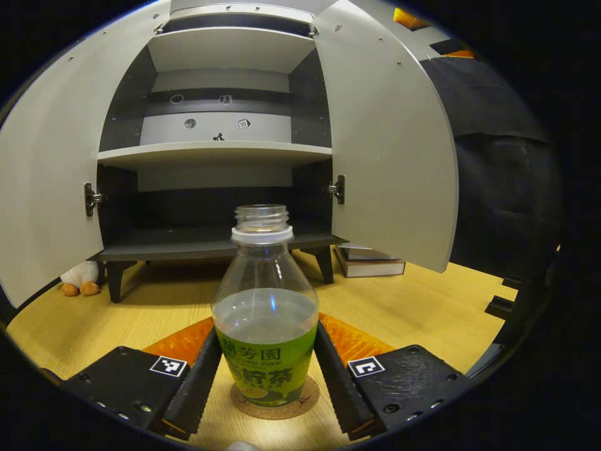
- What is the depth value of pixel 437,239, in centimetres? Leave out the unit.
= 20.1
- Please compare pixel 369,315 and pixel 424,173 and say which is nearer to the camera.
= pixel 424,173
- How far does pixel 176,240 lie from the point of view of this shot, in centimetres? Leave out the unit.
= 33.2
